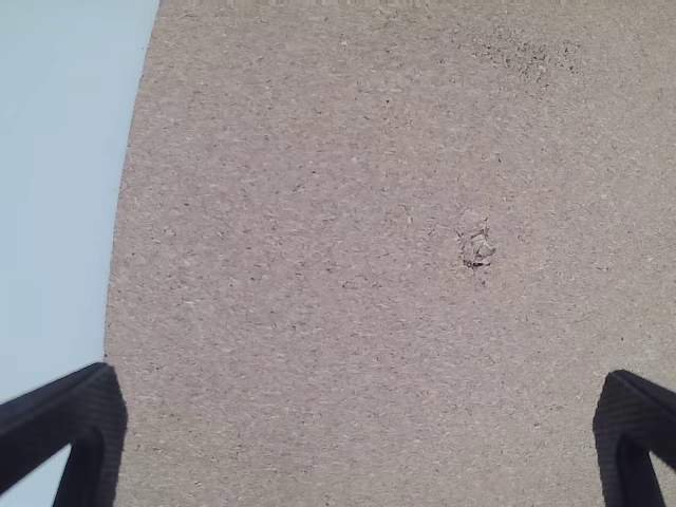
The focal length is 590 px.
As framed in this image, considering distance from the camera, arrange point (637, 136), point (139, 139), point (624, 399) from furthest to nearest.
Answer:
point (637, 136) → point (139, 139) → point (624, 399)

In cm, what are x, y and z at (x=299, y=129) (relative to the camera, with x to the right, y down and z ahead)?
(-2.1, -4.3, 18.1)

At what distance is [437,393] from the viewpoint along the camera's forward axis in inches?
7.78

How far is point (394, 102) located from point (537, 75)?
0.05 m

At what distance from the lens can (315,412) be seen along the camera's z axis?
0.631ft

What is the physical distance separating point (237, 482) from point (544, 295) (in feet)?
0.42

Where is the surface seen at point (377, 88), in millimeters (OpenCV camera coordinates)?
(4, -57, 182)

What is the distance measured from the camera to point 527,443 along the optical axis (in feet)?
0.68

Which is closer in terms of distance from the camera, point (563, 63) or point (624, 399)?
point (624, 399)

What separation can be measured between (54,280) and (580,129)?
0.20m

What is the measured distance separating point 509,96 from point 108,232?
0.14 metres

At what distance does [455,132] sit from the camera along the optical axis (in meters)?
0.19

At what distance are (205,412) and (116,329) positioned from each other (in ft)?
0.14

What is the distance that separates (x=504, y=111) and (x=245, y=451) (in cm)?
14.7

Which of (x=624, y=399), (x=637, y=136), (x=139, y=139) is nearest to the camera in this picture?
(x=624, y=399)

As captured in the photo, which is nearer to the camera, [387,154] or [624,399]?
[624,399]

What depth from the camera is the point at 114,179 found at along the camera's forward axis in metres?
0.17

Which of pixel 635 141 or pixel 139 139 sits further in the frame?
pixel 635 141

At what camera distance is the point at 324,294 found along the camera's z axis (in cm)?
18.8

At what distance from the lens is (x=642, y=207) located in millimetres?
201

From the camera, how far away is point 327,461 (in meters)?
0.20

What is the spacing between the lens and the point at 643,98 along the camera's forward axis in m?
0.20

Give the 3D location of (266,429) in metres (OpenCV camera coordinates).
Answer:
(-0.033, 0.056, 0.190)
